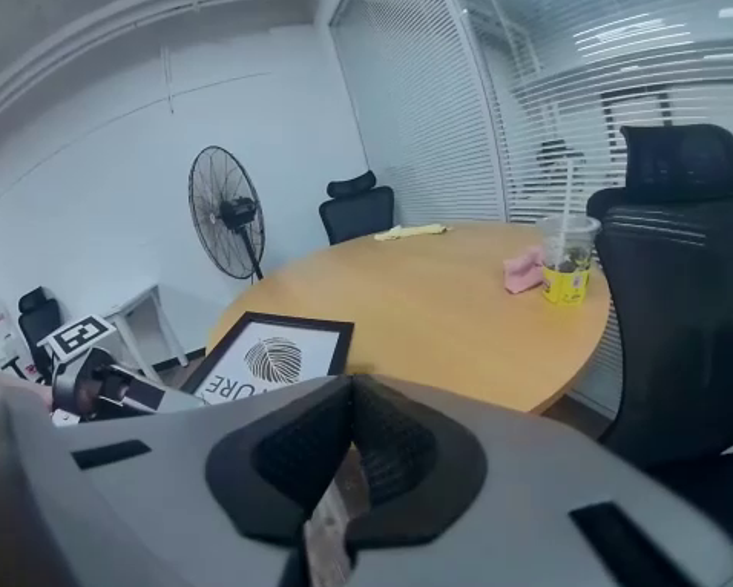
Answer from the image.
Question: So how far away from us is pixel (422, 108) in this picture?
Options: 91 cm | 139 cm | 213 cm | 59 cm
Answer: 91 cm

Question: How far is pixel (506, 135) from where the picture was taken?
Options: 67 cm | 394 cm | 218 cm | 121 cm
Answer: 67 cm

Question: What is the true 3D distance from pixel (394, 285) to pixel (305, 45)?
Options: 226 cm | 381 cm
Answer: 226 cm

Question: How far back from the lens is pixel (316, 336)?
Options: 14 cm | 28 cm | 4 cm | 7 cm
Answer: 28 cm

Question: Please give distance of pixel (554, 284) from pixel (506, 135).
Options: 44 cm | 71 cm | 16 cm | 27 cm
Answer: 71 cm

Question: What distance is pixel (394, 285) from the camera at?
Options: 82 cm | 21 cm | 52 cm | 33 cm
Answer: 52 cm

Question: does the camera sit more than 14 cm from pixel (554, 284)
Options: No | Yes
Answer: Yes

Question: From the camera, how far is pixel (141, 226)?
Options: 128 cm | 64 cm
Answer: 128 cm

